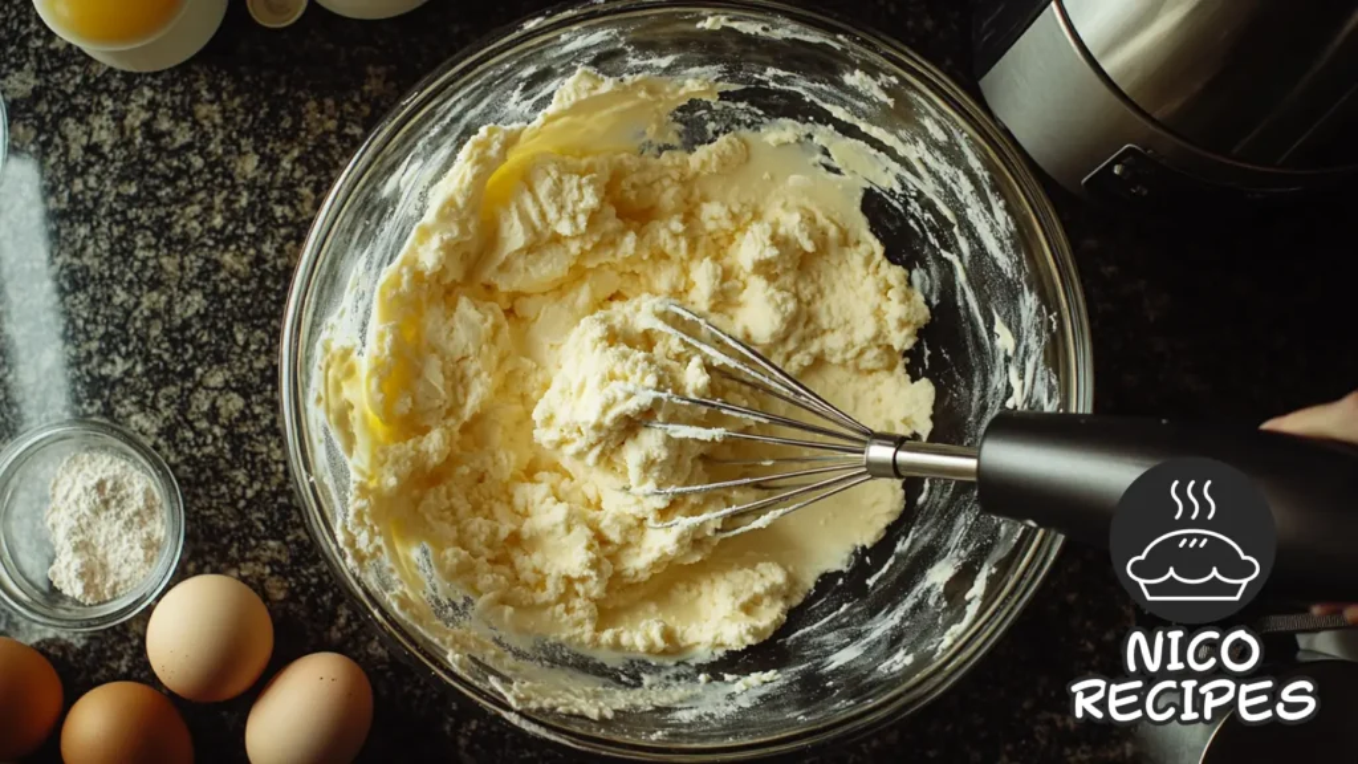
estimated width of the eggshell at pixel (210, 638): 4.4 cm
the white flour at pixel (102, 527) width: 4.3 cm
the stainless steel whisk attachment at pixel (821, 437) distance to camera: 53.9 cm
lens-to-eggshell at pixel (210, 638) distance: 51.0 cm
